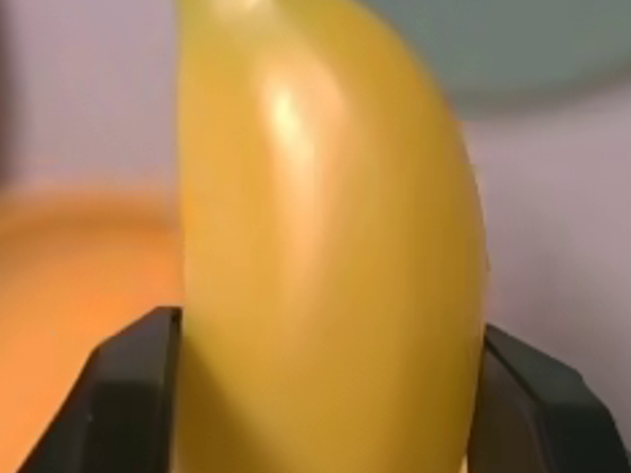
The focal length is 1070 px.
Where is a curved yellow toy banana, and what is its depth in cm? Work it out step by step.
Pixel: (331, 227)
Endpoints: (184, 314), (482, 305)
Apparent size = sqrt((482 - 184)^2 + (314 - 305)^2) = 298 px
Actual size: about 3.3 cm
Depth = focal length * actual size / apparent size = 1070 * 3.3 / 298 = 11.8 cm
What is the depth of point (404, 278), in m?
0.109
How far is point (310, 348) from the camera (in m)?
0.112
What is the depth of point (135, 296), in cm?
24.1
